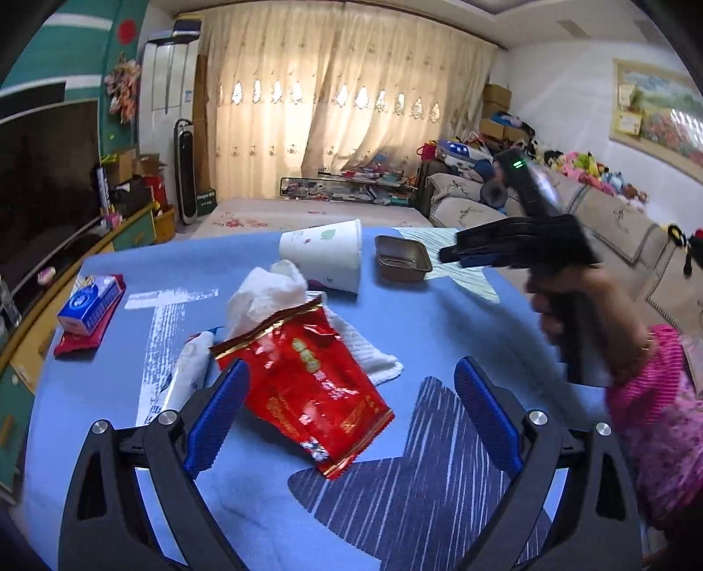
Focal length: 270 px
[request] What's the distance from my viewpoint to the blue counter at pixel column 439, row 325 (millimeters)? Write 'null' for anything that's not in the picture.
[reply] 271
[request] Guess how far the red foil wrapper at pixel column 307, row 387 is from the lens. Measure in millimeters. Write 'null' for anything that's not in the picture.
[reply] 159
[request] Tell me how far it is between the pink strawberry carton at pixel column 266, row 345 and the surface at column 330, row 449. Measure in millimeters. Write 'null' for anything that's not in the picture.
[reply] null
[request] At which pixel can you see the crumpled tissue, and how far away, in millimeters? Write 'null' for anything that's not in the picture.
[reply] column 263, row 299, 168 millimeters
